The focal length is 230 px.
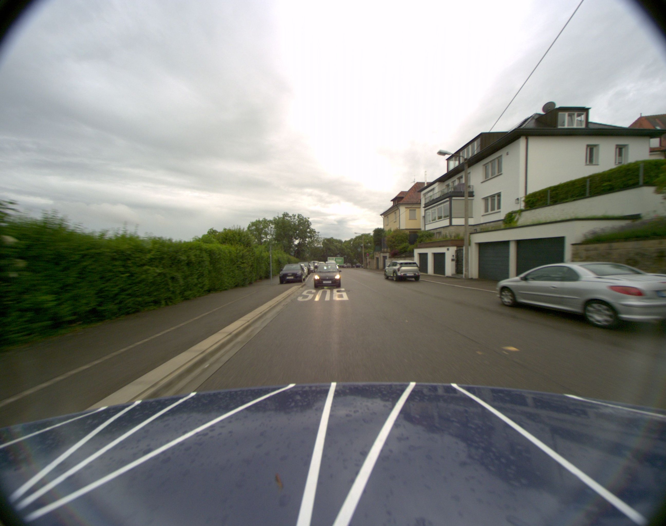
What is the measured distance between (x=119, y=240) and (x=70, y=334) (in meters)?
2.62

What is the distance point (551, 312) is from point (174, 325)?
956 centimetres

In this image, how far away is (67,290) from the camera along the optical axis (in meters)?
4.92

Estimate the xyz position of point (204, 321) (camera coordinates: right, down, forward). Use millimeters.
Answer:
(-3555, 1524, 6381)

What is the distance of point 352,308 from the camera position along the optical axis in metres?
8.60

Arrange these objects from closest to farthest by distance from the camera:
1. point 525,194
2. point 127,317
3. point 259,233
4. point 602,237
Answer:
point 127,317 → point 602,237 → point 525,194 → point 259,233

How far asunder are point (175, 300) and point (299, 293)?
5.84 meters

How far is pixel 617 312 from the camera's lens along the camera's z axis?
4.53 m

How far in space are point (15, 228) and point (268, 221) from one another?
6806cm

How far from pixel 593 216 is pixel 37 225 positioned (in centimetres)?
1931

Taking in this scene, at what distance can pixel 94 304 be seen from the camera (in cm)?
562

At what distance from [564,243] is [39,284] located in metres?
16.7

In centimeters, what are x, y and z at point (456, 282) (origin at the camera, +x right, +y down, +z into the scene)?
(808, 115, 1551)

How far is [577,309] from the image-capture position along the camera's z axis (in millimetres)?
5247

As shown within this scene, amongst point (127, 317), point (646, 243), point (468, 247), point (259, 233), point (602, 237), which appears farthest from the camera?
point (259, 233)

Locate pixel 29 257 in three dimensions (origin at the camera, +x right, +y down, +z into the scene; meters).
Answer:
(-5.59, -0.15, 4.29)

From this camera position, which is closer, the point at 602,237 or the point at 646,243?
the point at 646,243

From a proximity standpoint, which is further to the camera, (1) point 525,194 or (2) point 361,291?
(1) point 525,194

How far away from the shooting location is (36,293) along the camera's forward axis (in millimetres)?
4411

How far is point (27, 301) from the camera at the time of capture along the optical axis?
4.29 metres

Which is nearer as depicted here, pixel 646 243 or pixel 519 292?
pixel 519 292

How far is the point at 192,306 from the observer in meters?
8.58

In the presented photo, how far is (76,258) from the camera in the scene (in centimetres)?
510
